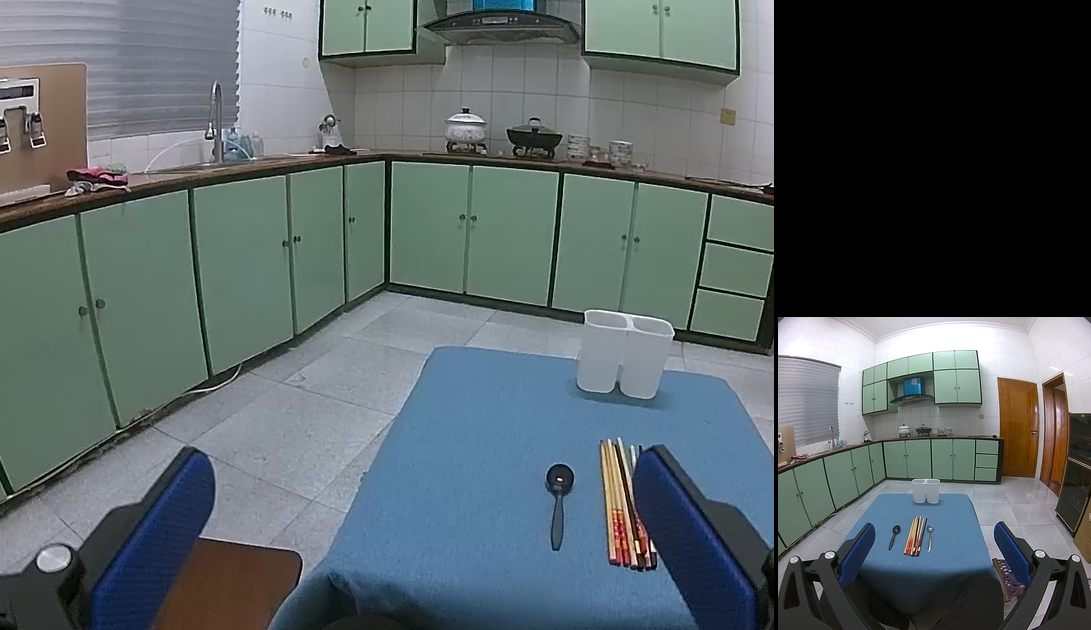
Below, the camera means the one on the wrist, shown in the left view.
Q1. depth from camera for the black spoon at <559, 504>
No need to be exact. Spell it out.
A1. Fifty-four centimetres

Q2. Please determine how far apart the spot at pixel <253, 70> and the black spoon at <559, 504> are. No need to be exact. Spell it out.
A2. Two hundred fifty-two centimetres

Q3. How far do you reckon the spot at pixel <119, 361> is from the spot at pixel <687, 327>? No need to be exact. Spell it out.
A3. Two hundred forty-three centimetres

